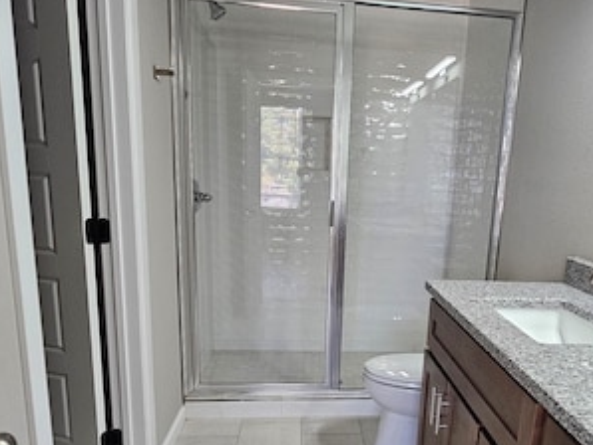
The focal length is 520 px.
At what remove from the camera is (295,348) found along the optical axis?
3.44 meters

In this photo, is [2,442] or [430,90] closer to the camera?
[2,442]

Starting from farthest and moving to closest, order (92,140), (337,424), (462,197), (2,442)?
(462,197)
(337,424)
(92,140)
(2,442)

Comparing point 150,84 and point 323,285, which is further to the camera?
point 323,285

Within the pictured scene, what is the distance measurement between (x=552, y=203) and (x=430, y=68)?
1.60 m

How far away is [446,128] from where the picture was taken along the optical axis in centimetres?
337

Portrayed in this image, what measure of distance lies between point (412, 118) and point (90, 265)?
2.23m

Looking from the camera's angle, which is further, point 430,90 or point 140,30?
point 430,90

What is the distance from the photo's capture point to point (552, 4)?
2.19 meters

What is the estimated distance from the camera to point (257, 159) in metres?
3.41

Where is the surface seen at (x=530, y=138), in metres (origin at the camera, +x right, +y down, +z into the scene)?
(1.06, -0.37, 2.26)

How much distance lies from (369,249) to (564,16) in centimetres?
179

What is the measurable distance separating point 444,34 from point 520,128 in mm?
1159

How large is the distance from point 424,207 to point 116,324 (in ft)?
7.01

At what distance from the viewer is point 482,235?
3022 mm

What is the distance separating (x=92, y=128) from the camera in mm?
1898

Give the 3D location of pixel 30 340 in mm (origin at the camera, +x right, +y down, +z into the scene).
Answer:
(-542, 261, 1157)

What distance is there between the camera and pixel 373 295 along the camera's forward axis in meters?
3.46

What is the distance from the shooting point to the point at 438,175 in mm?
3382

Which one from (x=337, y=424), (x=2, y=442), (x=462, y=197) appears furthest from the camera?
(x=462, y=197)

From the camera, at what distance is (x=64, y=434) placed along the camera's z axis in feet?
6.58

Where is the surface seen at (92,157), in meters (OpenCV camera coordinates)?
(-0.65, -0.19, 1.92)

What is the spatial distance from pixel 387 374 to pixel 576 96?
135 cm
